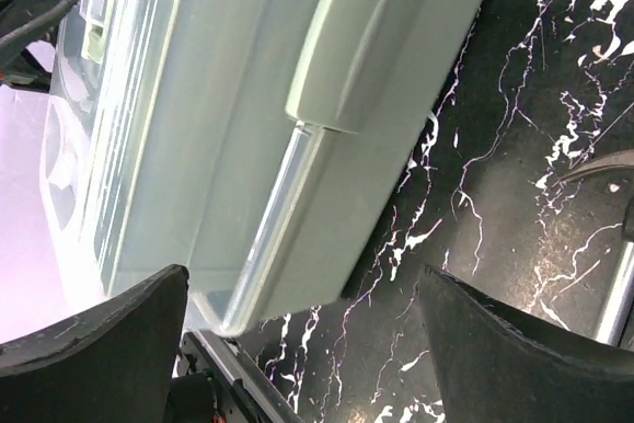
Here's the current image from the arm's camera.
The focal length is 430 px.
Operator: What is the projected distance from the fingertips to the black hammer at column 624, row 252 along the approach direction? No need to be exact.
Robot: 0.04 m
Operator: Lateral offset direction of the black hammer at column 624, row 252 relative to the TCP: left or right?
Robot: right
